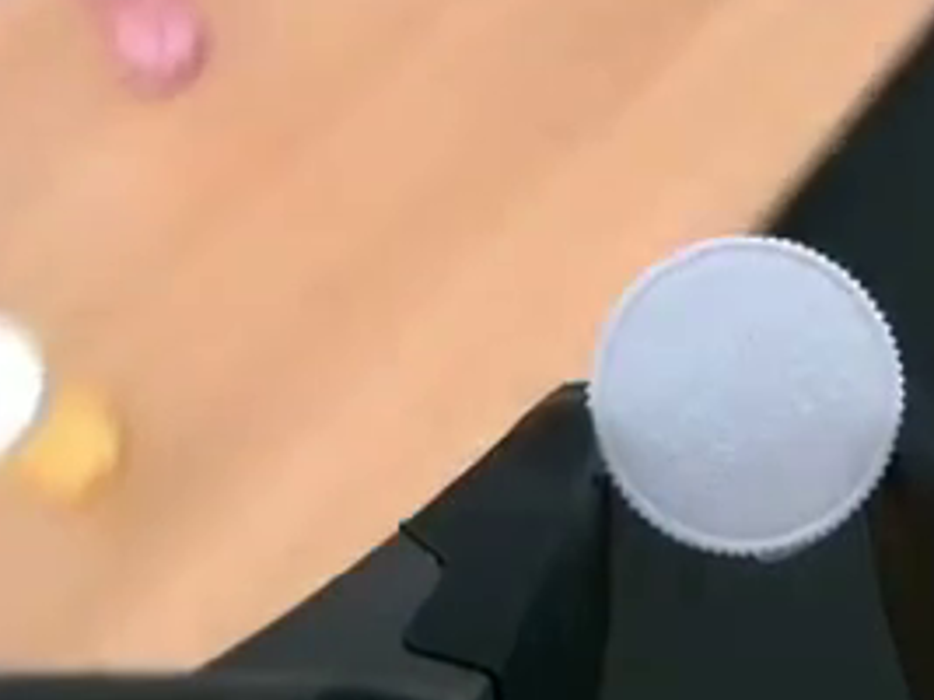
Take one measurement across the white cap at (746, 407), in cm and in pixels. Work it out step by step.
Actual size ≈ 2.7 cm
Edge pixels: (746, 239), (746, 554)
Size in the image = 554 - 239 = 315 px
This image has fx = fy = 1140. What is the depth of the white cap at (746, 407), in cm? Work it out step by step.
Distance from the camera = focal length · actual size / size in the image = 1140 · 2.7 / 315 = 9.8 cm
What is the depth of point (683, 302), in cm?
9.6
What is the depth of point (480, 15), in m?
0.314
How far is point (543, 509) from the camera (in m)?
0.075
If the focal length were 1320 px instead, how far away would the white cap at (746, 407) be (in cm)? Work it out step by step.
Distance from the camera = focal length · actual size / size in the image = 1320 · 2.7 / 315 = 11.3 cm
